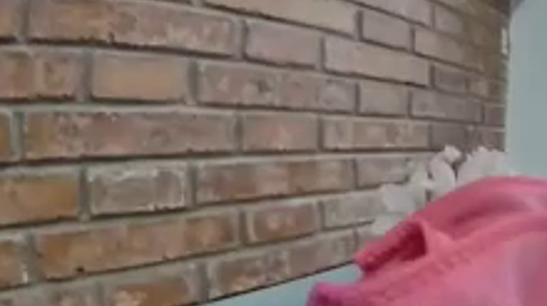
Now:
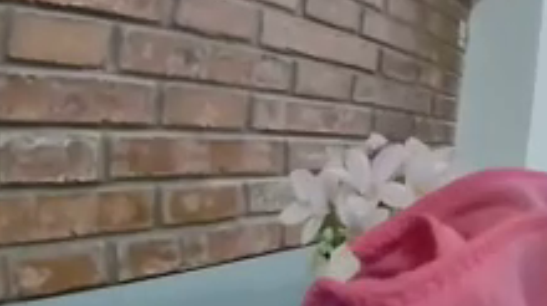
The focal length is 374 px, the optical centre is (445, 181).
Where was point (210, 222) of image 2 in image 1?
[291, 239]
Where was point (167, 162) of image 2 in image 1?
[250, 186]
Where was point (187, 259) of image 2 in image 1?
[272, 275]
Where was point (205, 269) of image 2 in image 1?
[287, 283]
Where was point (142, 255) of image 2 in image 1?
[231, 273]
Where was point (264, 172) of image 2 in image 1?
[336, 189]
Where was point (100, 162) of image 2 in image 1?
[187, 190]
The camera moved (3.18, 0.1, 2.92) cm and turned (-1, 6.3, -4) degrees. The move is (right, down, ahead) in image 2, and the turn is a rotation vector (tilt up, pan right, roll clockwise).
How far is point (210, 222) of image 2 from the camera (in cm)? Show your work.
Match in image 1: (291, 239)
Lens distortion: too large to triangulate
Depth by eye: about 43.2 cm
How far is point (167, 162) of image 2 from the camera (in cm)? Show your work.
Match in image 1: (250, 186)
Lens distortion: too large to triangulate
Depth by eye: about 37.7 cm
